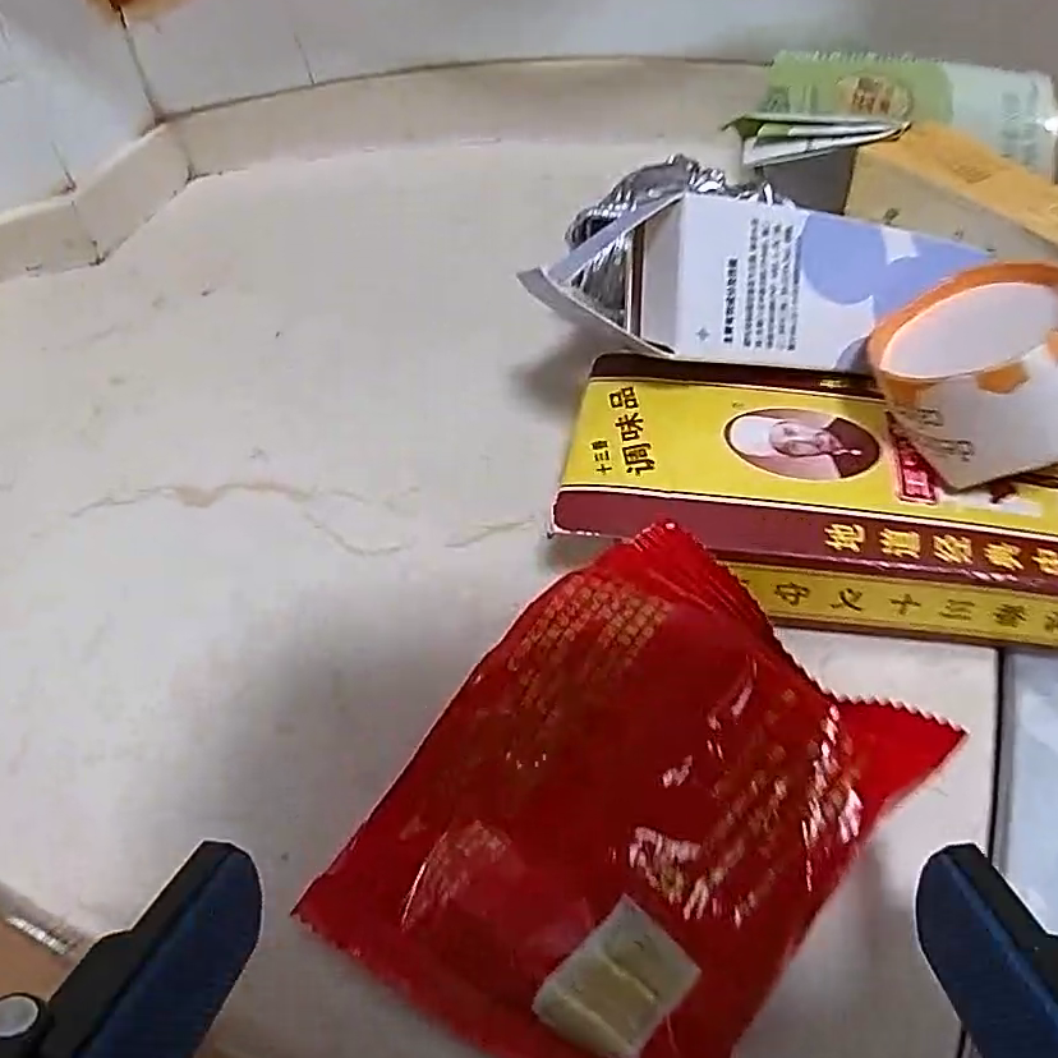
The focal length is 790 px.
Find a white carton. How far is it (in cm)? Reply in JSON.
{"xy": [789, 289], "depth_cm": 14.8}
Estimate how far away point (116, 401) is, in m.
0.242
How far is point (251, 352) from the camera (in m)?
0.243
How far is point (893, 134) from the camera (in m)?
0.198
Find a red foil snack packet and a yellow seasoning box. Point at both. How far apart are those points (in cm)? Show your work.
Red foil snack packet: at (635, 826), depth ≈ 12.2 cm
Yellow seasoning box: at (865, 532), depth ≈ 14.1 cm
Difference in the image plane ≈ 6.7 cm
Depth difference = 14.1 − 12.2 = 1.9 cm
Total distance = √(difference in the image plane² + depth difference²) = √(6.7² + 1.9²) = 7.0 cm
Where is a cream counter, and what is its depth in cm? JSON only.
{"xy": [137, 481], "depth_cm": 21.6}
